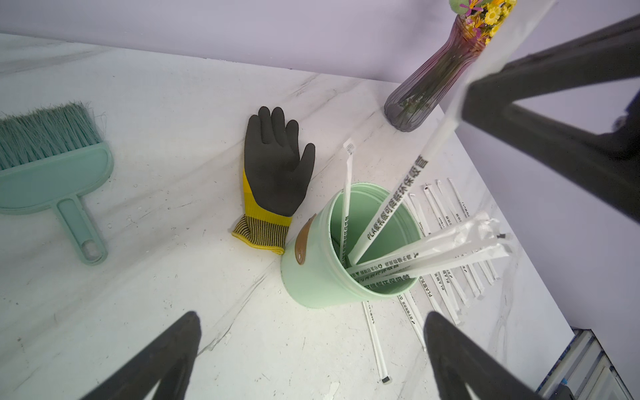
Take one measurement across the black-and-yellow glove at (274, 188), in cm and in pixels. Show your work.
Actual size ≈ 21.9 cm
Edges: (266, 249), (284, 118)
Apparent size = √((284 - 266)² + (249 - 118)²) = 132 px
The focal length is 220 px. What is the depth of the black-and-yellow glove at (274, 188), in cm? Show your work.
Distance = focal length × actual size / apparent size = 220 × 21.9 / 132 = 36.5 cm
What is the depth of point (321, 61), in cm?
53.7
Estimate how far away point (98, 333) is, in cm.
22.2
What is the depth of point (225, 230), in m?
0.308
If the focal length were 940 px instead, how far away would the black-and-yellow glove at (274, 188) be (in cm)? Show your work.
Distance = focal length × actual size / apparent size = 940 × 21.9 / 132 = 156.0 cm
